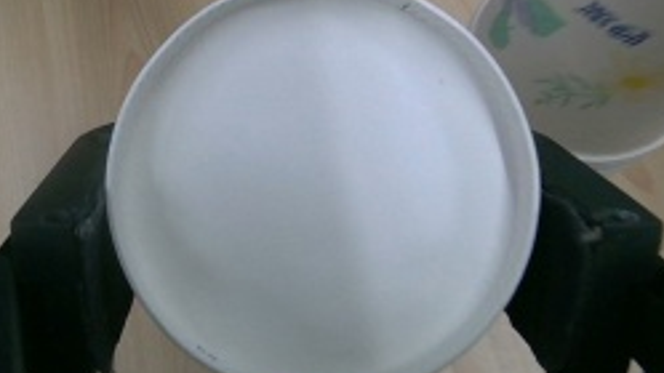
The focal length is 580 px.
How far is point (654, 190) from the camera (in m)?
0.263
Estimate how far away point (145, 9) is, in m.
0.332
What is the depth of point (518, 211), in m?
0.076
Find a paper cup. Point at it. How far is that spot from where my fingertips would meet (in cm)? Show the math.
Where the fingertips would meet: at (305, 164), depth: about 11.2 cm
Paper cup: at (321, 185), depth: about 8.0 cm
Forward = object depth - fingertip depth = 8.0 - 11.2 = -3.2 cm
Right of the fingertips: about 0.0 cm
Down from the fingertips: about 0.1 cm
Straight-line distance = sqrt(forward^2 + right^2 + down^2) = sqrt((-3.2)^2 + 0.0^2 + 0.1^2) = 3.2 cm
